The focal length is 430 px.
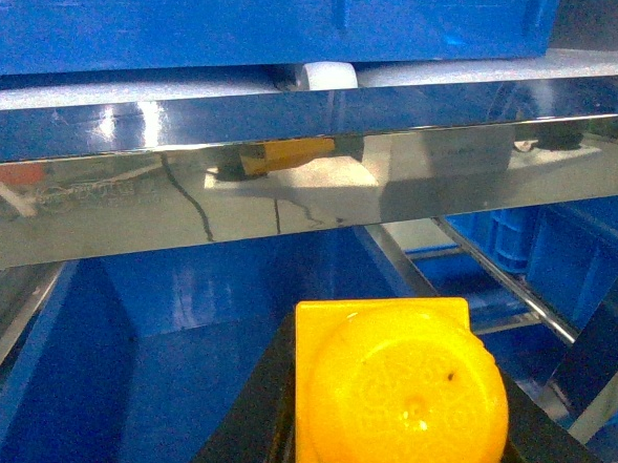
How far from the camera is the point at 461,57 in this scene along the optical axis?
208 millimetres

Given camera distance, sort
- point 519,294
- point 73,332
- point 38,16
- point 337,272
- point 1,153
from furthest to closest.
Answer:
point 519,294 > point 337,272 > point 73,332 > point 38,16 > point 1,153

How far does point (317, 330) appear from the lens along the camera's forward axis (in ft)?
0.249

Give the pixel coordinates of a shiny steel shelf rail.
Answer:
(298, 194)

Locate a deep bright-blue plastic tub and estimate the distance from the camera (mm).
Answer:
(161, 330), 627 mm

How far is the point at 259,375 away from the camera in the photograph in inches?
2.85

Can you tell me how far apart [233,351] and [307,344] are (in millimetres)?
549

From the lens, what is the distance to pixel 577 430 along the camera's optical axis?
0.350 meters

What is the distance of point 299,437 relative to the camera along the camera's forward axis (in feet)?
0.233

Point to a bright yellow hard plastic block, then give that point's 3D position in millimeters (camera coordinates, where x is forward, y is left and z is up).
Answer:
(400,391), at (60, -13, -23)

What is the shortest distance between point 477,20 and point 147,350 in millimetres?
572

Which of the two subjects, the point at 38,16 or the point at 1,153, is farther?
the point at 38,16

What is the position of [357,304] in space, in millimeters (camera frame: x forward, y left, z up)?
(76, -9, -13)

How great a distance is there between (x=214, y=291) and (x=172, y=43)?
0.472 metres

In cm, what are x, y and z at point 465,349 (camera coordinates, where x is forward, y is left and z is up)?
(6.2, -2.3, -1.8)

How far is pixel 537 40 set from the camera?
8.52 inches

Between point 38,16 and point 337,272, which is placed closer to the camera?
point 38,16

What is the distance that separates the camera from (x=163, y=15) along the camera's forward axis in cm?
18.7

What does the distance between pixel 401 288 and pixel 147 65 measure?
321mm

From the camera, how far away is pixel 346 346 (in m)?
0.065
